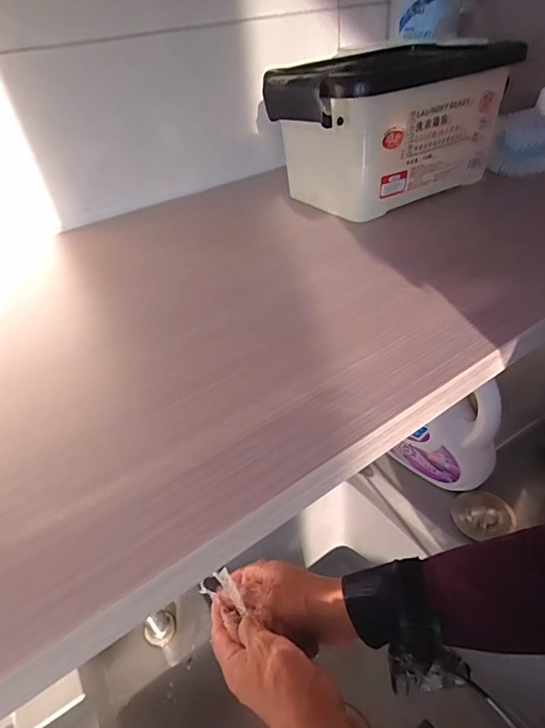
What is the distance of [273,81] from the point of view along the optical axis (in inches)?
12.61

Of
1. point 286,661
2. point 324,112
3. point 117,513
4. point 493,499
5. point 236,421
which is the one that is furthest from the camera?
point 493,499

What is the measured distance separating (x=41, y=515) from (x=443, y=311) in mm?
203

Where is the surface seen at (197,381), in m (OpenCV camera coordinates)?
(-0.034, 0.008, 0.203)

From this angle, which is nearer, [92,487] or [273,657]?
[92,487]

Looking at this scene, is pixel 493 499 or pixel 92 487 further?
pixel 493 499

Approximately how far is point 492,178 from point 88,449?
389 millimetres

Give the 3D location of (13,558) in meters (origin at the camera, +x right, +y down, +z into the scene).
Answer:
(-0.083, 0.062, 0.143)

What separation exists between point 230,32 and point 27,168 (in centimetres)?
20.3

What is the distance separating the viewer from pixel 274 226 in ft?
1.14

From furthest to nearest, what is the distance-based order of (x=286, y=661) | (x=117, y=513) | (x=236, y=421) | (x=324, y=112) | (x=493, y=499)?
(x=493, y=499)
(x=286, y=661)
(x=324, y=112)
(x=236, y=421)
(x=117, y=513)

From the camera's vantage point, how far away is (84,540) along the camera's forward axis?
0.14 metres

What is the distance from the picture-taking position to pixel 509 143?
1.251 feet

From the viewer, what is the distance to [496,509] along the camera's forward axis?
65.8 cm

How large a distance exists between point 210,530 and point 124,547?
0.03m

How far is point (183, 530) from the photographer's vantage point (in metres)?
0.14

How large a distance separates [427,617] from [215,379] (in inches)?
13.60

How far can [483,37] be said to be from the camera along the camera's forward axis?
1.631ft

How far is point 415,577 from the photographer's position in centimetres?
42.3

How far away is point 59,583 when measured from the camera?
13.5 cm

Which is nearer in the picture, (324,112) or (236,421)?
(236,421)

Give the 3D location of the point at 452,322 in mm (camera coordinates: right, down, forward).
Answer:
(90, -21, 222)

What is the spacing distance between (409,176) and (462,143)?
57mm
